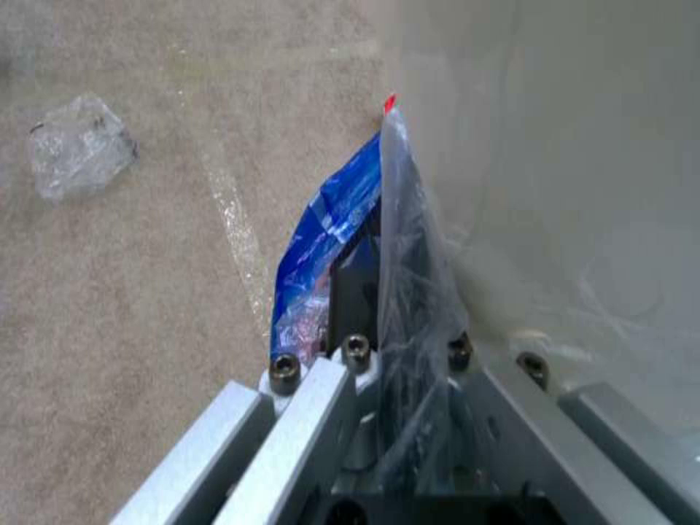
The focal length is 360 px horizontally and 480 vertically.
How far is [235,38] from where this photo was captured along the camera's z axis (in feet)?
2.479

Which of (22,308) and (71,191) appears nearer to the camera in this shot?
(22,308)

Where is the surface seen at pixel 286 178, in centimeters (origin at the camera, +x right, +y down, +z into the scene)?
(-11.0, -10.7, 62.9)

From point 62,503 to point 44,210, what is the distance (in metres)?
0.297

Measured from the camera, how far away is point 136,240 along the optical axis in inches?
19.92

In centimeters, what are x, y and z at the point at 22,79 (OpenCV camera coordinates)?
(-52.4, -21.7, 57.1)

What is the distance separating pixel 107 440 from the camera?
39.6 cm

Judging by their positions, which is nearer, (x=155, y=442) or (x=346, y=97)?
(x=155, y=442)

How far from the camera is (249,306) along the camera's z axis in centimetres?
50.9

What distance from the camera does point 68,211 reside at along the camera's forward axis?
496 mm

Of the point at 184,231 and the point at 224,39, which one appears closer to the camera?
the point at 184,231

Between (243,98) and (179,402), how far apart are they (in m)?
0.442

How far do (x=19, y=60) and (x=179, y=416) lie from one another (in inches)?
21.09

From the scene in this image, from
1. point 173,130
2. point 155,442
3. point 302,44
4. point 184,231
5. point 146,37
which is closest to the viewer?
point 155,442

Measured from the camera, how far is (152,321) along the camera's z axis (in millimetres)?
464

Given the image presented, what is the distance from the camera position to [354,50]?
0.846 meters

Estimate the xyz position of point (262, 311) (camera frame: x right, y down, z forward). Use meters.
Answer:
(-0.124, 0.055, 0.511)

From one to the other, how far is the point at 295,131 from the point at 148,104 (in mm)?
256

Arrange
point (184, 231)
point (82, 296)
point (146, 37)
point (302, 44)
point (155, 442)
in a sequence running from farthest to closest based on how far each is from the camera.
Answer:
point (302, 44) → point (146, 37) → point (184, 231) → point (82, 296) → point (155, 442)

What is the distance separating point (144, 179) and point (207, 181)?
0.298ft

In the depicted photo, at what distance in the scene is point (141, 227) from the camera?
516mm

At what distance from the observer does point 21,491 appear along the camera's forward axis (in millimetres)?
359

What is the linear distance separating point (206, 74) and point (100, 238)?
12.68 inches
